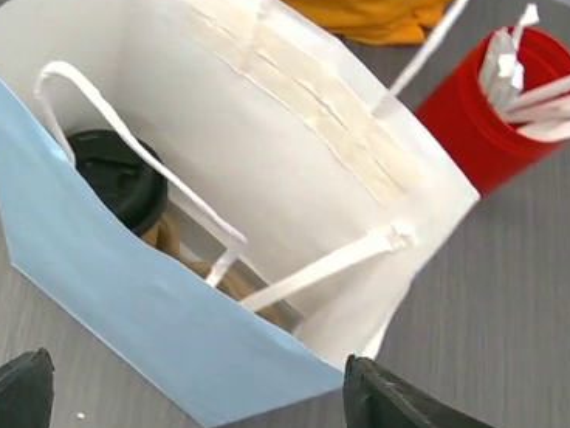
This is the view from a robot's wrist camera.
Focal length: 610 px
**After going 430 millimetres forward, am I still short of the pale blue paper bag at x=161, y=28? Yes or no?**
No

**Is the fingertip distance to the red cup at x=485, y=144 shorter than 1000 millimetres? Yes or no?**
Yes

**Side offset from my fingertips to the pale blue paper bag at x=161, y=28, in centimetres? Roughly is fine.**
From here, 2 centimetres to the left.

